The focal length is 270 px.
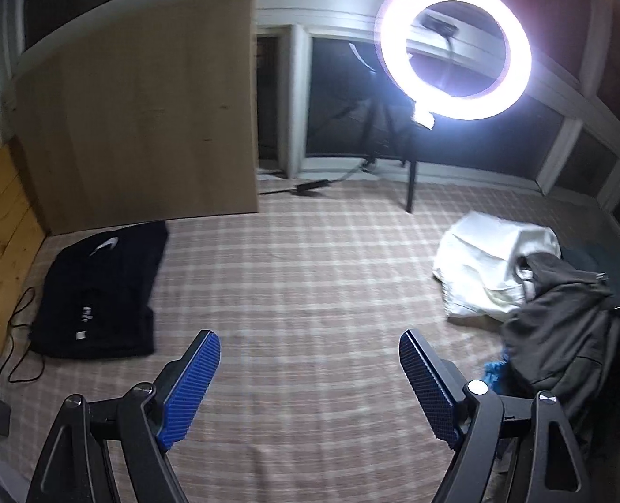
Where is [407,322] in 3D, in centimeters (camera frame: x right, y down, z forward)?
(14.5, 10.4, 37.5)

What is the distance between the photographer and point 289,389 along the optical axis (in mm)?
305

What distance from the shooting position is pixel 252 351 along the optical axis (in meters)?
0.335

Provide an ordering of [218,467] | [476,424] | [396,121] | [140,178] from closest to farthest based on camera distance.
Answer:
[476,424], [218,467], [140,178], [396,121]

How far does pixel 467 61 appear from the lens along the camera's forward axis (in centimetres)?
36.9

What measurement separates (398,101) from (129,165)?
56.4 cm

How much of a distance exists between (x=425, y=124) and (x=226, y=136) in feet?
1.144

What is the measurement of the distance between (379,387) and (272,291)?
205mm

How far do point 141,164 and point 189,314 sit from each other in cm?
28.7

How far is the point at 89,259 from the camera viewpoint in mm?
371

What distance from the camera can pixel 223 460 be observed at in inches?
9.24

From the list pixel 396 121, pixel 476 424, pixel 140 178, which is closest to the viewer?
pixel 476 424

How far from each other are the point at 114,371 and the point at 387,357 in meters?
0.391

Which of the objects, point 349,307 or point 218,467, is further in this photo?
point 349,307

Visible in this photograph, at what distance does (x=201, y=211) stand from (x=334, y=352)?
0.352 metres

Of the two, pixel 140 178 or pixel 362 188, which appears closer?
pixel 140 178

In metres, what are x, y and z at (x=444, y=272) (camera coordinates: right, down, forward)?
(0.230, 0.035, 0.424)

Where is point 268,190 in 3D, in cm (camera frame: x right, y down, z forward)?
(-8.6, -12.7, 55.3)

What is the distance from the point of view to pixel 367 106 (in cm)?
52.3

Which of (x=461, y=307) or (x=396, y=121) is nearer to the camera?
(x=461, y=307)

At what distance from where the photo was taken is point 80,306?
318 mm

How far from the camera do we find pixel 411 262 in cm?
45.1

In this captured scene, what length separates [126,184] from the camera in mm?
422
